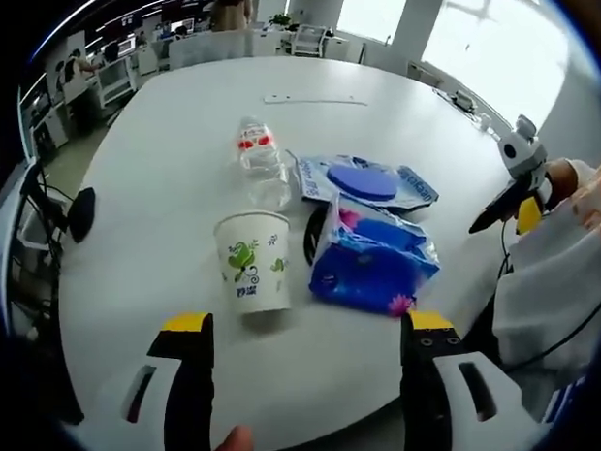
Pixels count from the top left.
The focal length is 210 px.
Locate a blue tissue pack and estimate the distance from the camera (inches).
column 371, row 263, 7.3 inches

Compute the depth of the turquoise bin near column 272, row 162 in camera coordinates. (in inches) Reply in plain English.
I don't see the turquoise bin anywhere in the frame.

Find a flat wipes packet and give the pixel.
column 367, row 181

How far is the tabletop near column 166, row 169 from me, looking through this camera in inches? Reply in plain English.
The tabletop near column 166, row 169 sits about 10.6 inches away.

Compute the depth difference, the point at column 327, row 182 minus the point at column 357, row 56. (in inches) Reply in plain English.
Roughly -85.7 inches.

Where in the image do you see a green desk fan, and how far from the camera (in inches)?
I don't see any green desk fan in this image.

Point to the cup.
column 252, row 274

